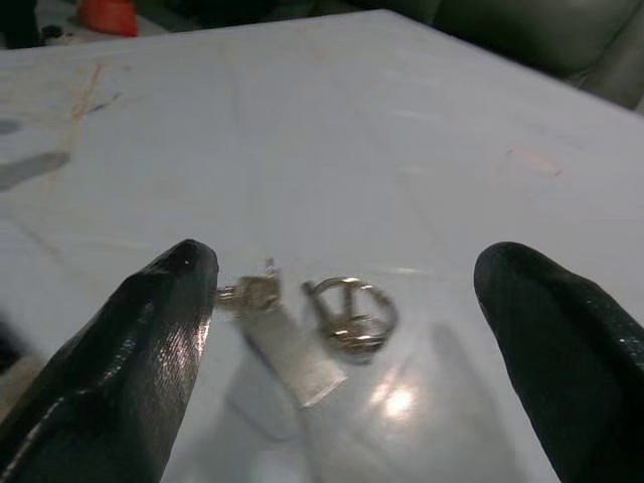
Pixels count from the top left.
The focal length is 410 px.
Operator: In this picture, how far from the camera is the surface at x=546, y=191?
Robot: 33.1 centimetres
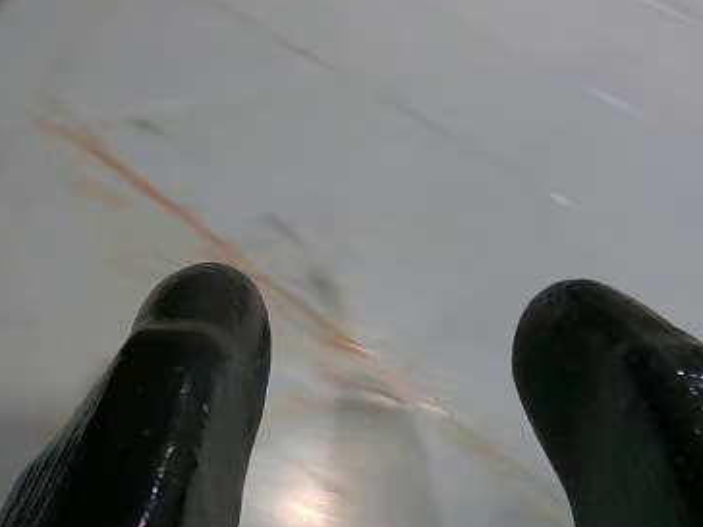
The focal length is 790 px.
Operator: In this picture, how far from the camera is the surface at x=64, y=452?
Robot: 6.6 centimetres
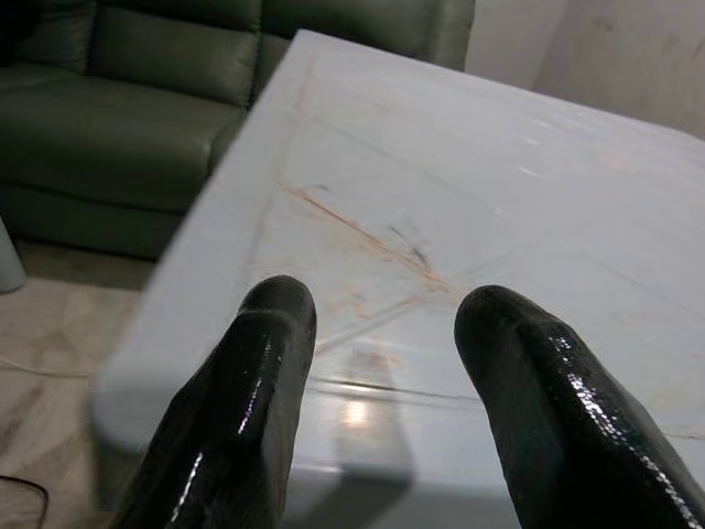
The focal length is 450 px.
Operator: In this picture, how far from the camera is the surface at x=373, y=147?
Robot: 36.4 centimetres
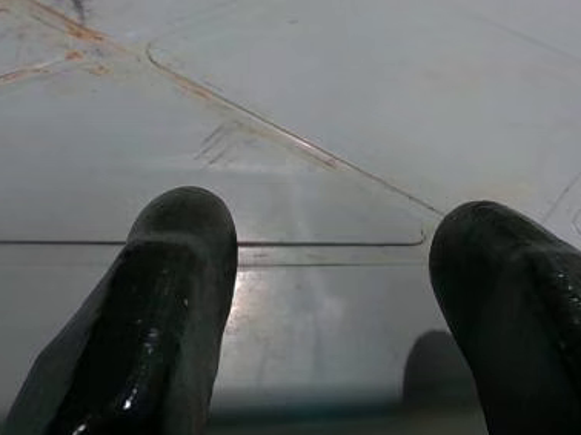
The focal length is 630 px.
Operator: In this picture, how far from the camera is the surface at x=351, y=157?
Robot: 14.6 centimetres
